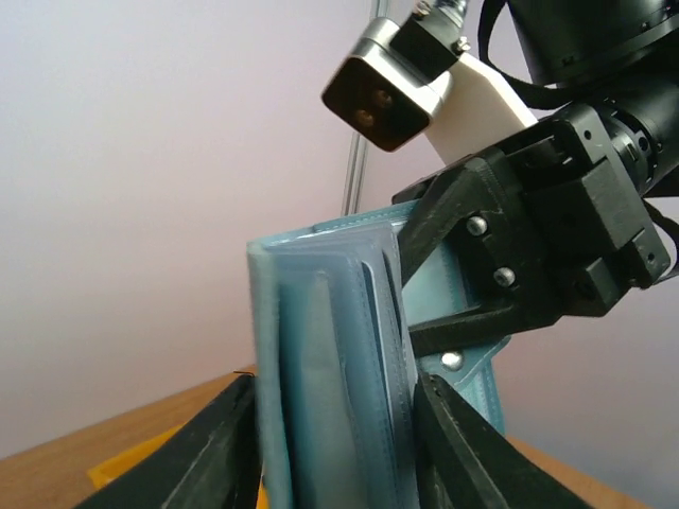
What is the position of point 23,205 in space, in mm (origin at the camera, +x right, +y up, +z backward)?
(-377, 56, -497)

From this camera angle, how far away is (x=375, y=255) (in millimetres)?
87

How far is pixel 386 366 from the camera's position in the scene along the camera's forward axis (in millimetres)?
85

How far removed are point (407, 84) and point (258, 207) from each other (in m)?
0.65

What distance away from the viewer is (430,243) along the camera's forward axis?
13.9 centimetres

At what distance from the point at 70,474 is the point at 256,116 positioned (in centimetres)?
59.4

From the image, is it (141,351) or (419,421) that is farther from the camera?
(141,351)

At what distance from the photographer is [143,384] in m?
0.69

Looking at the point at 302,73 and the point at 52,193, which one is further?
the point at 302,73

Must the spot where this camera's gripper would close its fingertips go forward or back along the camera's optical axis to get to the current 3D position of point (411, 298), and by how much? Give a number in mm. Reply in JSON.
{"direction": "forward", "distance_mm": 49}

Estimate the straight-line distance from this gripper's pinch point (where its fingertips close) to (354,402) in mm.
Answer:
14

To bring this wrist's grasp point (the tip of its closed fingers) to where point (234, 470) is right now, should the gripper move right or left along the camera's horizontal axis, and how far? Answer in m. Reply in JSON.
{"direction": "left", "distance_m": 0.020}

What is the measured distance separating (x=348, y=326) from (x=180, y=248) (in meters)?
0.65

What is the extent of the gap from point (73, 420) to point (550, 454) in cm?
80.0

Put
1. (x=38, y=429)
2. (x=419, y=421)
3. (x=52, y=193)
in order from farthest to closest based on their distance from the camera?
(x=38, y=429), (x=52, y=193), (x=419, y=421)

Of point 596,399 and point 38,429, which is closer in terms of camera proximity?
point 38,429

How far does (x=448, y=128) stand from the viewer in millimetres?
176

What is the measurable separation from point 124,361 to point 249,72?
50.8 centimetres

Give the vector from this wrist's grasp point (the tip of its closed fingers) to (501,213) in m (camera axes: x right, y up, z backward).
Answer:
(0.055, 0.047, -0.045)

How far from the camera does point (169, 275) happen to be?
2.200 feet

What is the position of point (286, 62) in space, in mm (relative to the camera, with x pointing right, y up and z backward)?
(-88, 339, -741)

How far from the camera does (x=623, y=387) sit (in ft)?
2.20

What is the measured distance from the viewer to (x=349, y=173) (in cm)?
94.8

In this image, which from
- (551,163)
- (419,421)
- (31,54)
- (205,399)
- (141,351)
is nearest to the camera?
(419,421)

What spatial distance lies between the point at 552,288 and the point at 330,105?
112 mm

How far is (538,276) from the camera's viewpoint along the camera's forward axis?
14.2cm

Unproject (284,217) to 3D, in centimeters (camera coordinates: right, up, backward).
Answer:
(-10.3, 6.7, -83.4)
